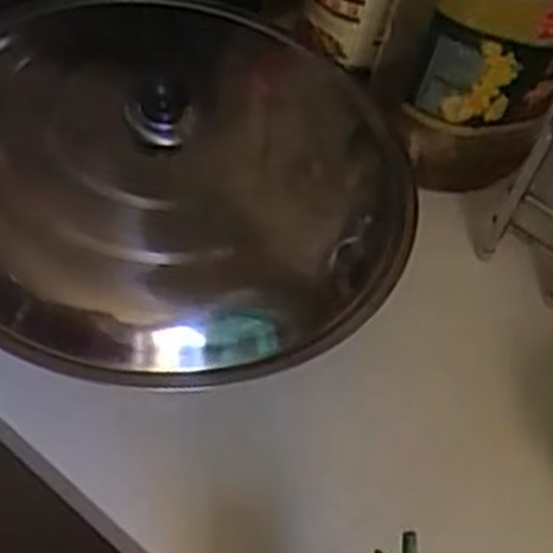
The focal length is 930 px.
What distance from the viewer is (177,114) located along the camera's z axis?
2.133 ft

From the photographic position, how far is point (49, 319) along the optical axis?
613mm

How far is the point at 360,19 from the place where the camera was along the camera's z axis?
855 mm

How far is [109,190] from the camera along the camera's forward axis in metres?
0.64

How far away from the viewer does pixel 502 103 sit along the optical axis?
77.7cm

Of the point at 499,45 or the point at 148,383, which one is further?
the point at 499,45

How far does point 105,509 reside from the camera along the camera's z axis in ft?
2.06

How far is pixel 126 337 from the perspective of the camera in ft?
2.01

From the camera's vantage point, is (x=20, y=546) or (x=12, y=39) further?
(x=20, y=546)

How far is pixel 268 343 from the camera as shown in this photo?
65.6cm

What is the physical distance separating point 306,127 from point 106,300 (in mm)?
256

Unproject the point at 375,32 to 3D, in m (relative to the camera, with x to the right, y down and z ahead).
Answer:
(0.087, -0.218, 0.857)

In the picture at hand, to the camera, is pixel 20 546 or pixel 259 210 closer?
pixel 259 210

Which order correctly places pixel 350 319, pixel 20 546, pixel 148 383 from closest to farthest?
pixel 148 383 → pixel 350 319 → pixel 20 546

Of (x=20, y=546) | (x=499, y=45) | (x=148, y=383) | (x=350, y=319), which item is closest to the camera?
(x=148, y=383)

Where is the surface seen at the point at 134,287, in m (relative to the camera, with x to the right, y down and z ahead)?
(-0.095, 0.008, 0.617)

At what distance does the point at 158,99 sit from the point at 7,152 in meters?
0.13

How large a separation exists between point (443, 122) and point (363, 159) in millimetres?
72

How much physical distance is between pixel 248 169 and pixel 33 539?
1.471 ft

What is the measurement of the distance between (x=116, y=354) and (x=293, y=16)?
0.47m

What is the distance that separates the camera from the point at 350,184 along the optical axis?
789 millimetres

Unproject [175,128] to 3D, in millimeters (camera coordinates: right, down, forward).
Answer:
(-74, -107, 670)

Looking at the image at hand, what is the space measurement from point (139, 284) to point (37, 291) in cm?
7.3
